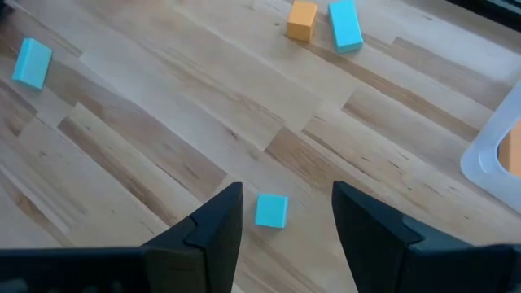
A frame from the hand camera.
If a pan meant to centre the small teal block @ x=29, y=73 went the right way but far too far, which edge of the view would the small teal block @ x=29, y=73 drift toward, right or left? Answer in JSON. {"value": "right"}
Printed on a clear overhead transparency and flipped over, which side of the orange block @ x=509, y=153 would the small teal block @ x=29, y=73 show up on, right or left? Answer in JSON. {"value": "right"}
Which image direction, right or left, takes a centred tool away from the orange block @ x=509, y=153? Answer in JSON. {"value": "left"}
